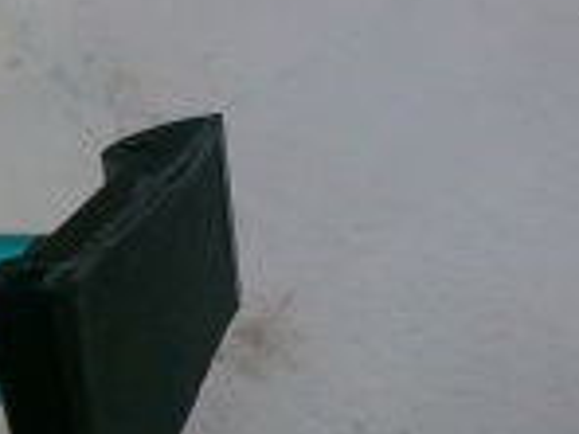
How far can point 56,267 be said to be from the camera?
74 mm

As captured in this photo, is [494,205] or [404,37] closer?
[494,205]

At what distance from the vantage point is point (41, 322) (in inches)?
2.90

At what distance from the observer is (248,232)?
0.19 metres

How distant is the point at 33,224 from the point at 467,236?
9.4 centimetres

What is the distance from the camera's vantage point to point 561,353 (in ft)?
0.52

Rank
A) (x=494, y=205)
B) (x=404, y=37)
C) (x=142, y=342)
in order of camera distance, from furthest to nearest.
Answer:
(x=404, y=37), (x=494, y=205), (x=142, y=342)

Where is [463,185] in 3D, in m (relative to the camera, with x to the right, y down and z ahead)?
(0.039, -0.007, 0.188)

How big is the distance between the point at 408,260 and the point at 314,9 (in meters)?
0.09

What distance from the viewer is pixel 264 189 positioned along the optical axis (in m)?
0.20

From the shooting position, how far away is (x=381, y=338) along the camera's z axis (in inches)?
6.59

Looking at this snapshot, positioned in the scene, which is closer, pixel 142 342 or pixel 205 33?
pixel 142 342

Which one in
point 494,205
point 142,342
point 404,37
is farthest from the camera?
point 404,37

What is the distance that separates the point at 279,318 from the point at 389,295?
0.02 m

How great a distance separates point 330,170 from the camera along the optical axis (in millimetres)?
196

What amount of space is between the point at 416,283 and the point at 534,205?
33mm

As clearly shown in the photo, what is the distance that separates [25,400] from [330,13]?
0.573 feet

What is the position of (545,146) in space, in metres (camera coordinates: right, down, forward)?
(0.060, -0.016, 0.192)

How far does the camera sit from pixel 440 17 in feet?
0.74

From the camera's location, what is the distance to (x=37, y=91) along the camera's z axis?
22.7 cm

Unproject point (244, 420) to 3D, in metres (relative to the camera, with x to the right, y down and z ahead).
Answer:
(-0.007, 0.037, 0.161)
